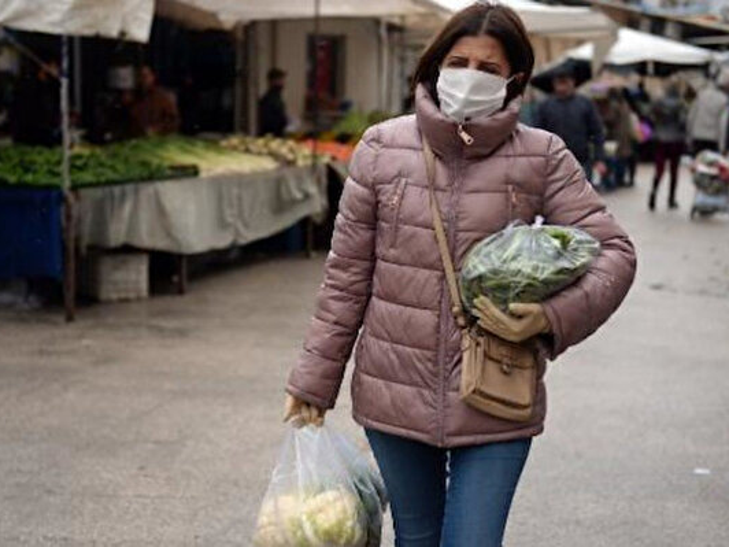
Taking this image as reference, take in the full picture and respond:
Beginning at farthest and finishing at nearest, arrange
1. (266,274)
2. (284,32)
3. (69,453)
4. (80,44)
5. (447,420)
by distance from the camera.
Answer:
(284,32)
(80,44)
(266,274)
(69,453)
(447,420)

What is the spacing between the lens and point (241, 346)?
29.0 feet

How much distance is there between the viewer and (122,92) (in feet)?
51.4

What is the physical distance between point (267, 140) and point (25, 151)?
3.89 m

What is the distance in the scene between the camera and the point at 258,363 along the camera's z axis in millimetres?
8267

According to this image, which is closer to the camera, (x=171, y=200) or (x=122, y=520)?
(x=122, y=520)

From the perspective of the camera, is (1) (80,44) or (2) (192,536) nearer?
(2) (192,536)

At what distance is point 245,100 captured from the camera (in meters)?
18.8

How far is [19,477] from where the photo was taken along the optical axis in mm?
5757

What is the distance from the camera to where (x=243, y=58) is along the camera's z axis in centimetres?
1864

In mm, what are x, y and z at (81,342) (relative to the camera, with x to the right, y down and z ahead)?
(-1942, 470, 8737)

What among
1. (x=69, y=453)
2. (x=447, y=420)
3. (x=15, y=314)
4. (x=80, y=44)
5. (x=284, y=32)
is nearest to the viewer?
(x=447, y=420)

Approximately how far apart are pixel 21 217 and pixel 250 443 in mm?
3848

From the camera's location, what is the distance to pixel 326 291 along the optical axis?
3.32 meters

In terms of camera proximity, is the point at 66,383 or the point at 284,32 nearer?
the point at 66,383

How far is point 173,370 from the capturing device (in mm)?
7995

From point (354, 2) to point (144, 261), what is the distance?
189 inches

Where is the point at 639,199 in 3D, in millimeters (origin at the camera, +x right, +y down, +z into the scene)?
(4672, -1258, 21755)

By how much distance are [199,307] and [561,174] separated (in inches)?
290

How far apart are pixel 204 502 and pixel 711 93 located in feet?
54.6

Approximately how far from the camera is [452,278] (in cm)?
312

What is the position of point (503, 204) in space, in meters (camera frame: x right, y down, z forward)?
(0.34, -0.17, 3.14)

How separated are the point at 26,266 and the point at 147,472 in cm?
399
